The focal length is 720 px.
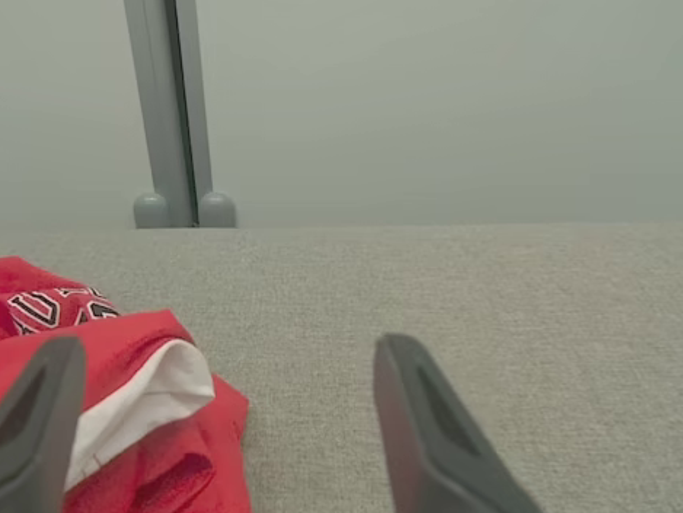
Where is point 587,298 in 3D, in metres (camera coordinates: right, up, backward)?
(0.115, -0.020, -0.369)

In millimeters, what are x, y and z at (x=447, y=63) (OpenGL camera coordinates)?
(93, 177, -693)

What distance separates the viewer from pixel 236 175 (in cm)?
74.7

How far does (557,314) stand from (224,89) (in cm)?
44.7

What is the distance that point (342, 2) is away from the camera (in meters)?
0.662

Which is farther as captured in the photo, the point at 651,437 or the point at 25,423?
the point at 651,437

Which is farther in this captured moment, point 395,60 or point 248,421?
point 395,60

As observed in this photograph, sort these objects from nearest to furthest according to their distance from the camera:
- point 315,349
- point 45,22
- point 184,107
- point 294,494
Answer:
point 294,494, point 315,349, point 45,22, point 184,107

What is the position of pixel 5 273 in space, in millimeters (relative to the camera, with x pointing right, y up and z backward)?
(-129, -6, -259)

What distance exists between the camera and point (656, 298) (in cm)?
37.1

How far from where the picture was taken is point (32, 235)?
432 millimetres

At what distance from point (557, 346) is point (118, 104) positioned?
526 mm

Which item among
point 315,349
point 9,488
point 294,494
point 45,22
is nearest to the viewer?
point 9,488

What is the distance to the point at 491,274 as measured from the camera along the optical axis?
1.271 ft

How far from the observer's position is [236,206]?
2.516ft

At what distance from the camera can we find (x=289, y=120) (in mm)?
716

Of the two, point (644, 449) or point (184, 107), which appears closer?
point (644, 449)

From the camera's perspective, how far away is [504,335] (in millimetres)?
337

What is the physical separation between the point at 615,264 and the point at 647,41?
369 millimetres

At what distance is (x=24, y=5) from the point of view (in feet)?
2.132

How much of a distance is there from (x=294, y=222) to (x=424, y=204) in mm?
135

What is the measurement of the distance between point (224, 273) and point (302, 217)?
0.392m

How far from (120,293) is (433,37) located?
433 millimetres
